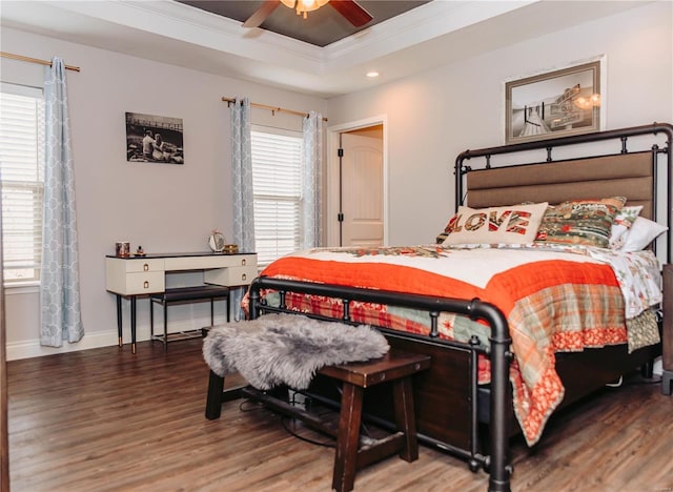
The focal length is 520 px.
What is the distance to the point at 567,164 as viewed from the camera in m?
3.86

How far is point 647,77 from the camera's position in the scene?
11.6 feet

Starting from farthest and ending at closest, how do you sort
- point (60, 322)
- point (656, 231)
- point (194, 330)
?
point (194, 330) > point (60, 322) > point (656, 231)

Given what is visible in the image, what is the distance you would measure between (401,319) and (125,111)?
3.39 meters

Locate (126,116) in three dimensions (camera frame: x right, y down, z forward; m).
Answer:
(-1.82, -1.13, 4.49)

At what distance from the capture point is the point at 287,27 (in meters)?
4.55

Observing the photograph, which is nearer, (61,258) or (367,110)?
(61,258)

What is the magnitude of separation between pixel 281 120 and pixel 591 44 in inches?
119

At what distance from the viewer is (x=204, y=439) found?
2.38 metres

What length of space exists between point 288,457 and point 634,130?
10.1ft

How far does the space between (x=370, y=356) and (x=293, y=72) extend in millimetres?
3682

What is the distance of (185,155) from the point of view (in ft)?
16.0

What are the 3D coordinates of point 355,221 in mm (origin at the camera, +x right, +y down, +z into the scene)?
(230, -292, 6113)

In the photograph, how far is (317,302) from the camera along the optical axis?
278 cm

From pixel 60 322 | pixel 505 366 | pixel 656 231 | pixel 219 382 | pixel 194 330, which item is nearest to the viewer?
pixel 505 366

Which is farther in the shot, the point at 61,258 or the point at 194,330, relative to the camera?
the point at 194,330

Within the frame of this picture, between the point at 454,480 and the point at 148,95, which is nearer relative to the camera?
the point at 454,480

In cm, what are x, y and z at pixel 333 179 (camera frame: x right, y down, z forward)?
(-3, -77, 598)

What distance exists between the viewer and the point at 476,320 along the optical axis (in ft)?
6.55

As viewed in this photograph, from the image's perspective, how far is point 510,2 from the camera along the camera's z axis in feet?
11.8

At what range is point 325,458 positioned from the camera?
219 cm

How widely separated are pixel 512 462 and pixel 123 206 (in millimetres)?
3695

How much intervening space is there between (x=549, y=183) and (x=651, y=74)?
3.18 ft
